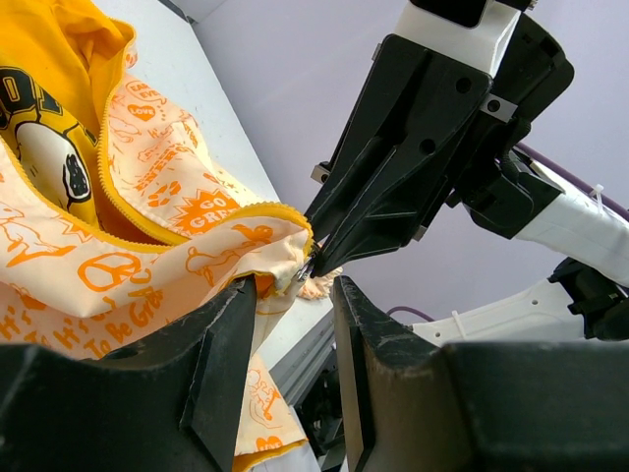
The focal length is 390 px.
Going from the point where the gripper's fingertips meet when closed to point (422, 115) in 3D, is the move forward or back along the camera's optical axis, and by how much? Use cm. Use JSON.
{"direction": "forward", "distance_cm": 3.6}

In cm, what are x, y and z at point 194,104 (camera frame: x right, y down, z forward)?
(-18.7, -22.4, 63.6)

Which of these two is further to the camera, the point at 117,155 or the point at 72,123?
the point at 117,155

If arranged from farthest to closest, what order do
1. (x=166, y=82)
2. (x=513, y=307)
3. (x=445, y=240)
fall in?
(x=445, y=240)
(x=166, y=82)
(x=513, y=307)

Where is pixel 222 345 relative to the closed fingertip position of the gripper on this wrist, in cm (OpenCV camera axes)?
(-1.6, 1.0, -5.1)

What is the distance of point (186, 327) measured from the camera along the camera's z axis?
0.093 m

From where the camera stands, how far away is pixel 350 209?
0.572ft

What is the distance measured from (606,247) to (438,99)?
11.78 inches

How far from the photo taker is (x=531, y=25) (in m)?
0.234

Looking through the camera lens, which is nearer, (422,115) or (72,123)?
(422,115)

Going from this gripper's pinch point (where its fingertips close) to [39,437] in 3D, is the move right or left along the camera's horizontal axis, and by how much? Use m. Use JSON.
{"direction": "left", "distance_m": 0.022}

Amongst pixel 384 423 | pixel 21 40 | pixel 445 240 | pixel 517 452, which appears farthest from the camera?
pixel 445 240

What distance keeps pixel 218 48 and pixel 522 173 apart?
779 mm

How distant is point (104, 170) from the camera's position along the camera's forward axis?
30.2 cm

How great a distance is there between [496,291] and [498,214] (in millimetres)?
516

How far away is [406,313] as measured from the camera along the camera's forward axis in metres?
0.807

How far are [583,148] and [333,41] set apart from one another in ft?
1.657

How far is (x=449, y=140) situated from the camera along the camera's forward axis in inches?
7.59

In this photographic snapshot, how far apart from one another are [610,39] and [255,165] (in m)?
0.626

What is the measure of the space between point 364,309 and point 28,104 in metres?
0.275

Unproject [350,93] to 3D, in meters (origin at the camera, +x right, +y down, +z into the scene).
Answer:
(0.089, -0.301, 0.793)

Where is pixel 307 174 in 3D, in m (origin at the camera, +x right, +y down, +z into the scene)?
(0.000, -0.141, 0.835)

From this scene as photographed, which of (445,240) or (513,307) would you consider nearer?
(513,307)

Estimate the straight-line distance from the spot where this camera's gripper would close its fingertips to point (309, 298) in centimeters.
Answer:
51.8

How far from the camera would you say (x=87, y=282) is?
0.629 ft

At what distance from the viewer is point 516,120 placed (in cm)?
27.1

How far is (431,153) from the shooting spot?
0.186 metres
